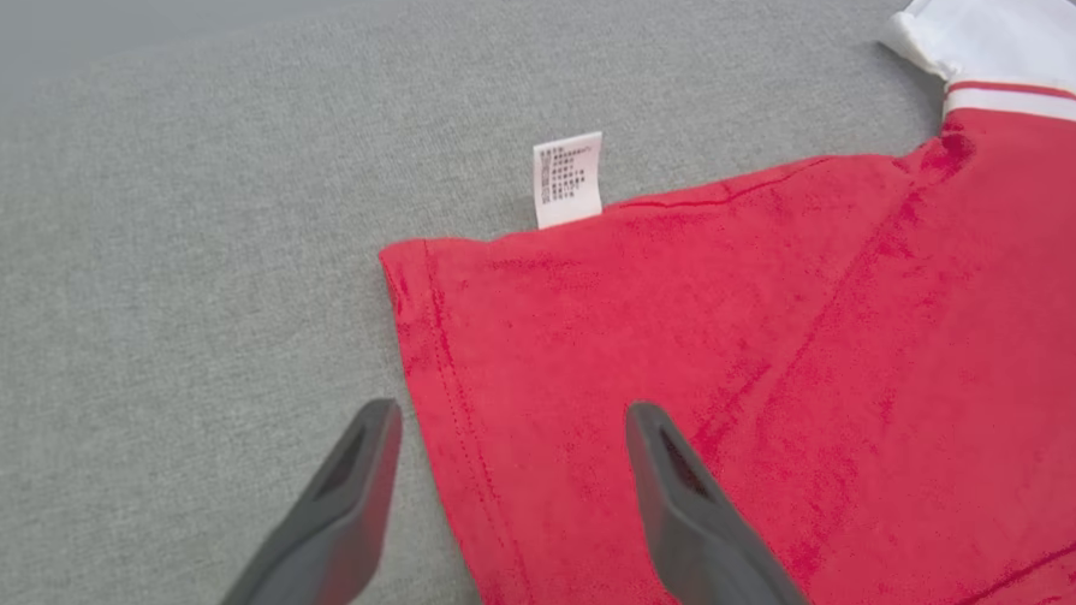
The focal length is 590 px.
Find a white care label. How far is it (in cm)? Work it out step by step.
Position in the image: (568, 181)
Edges: (567, 138), (569, 221)
Size in pixels = √((569 - 567)² + (221 - 138)²) = 83 px
Real size ≈ 3.0 cm
Distance = focal length × real size / size in pixels = 590 × 3.0 / 83 = 21.3 cm
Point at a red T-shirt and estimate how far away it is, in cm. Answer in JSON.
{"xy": [846, 383], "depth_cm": 20.9}
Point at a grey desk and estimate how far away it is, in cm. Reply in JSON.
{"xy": [65, 265], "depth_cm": 22.3}
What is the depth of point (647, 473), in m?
0.090
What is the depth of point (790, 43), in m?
0.281
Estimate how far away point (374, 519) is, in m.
0.086
